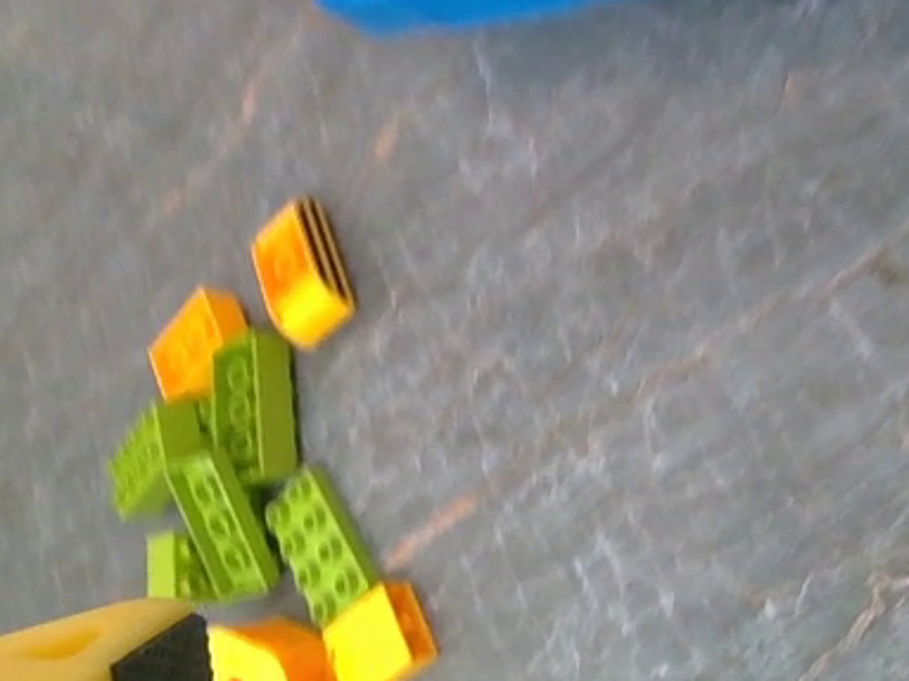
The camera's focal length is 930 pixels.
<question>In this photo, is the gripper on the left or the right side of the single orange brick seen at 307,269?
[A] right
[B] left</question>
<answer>[A] right</answer>
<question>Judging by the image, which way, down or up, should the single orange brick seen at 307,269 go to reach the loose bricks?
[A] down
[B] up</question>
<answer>[A] down</answer>
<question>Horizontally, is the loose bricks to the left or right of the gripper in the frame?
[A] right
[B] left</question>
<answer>[B] left</answer>
